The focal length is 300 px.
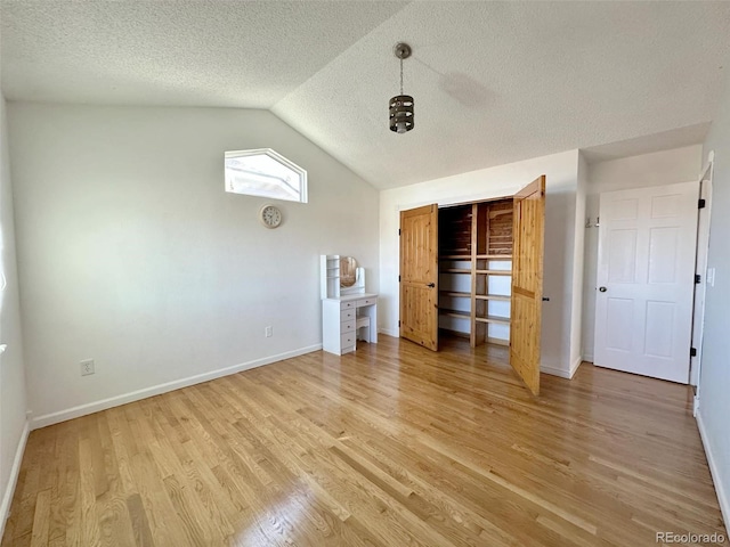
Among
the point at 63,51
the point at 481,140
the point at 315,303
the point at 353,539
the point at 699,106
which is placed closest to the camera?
the point at 353,539

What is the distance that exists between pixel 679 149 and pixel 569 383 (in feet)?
8.57

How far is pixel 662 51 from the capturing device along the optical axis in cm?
200

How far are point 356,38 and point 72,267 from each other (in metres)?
2.93

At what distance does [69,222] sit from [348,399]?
9.06ft

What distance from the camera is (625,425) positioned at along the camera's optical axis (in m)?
2.34

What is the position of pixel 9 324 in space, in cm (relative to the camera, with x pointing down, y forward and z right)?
(33, 199, -233)

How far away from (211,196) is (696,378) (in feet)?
17.0

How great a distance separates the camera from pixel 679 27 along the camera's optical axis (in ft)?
6.05

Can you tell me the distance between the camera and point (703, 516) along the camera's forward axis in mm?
1524

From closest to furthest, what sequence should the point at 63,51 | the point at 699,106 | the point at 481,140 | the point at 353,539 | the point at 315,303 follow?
the point at 353,539 < the point at 63,51 < the point at 699,106 < the point at 481,140 < the point at 315,303

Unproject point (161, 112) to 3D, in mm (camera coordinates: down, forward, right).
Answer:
(-1533, 2883, -1934)

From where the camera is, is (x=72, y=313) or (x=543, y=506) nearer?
(x=543, y=506)

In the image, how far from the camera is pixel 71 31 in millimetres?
1691

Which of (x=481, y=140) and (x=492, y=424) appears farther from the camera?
(x=481, y=140)

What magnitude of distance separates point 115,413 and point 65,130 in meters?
2.36

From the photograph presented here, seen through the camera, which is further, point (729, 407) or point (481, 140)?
point (481, 140)

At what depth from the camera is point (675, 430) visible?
228cm

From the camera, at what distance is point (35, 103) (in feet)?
7.59

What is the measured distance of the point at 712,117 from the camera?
2.41m

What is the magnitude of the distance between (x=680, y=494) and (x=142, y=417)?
3.70 metres

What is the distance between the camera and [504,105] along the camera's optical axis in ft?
8.91

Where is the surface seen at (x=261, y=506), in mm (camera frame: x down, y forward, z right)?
(1249, 1626, -553)
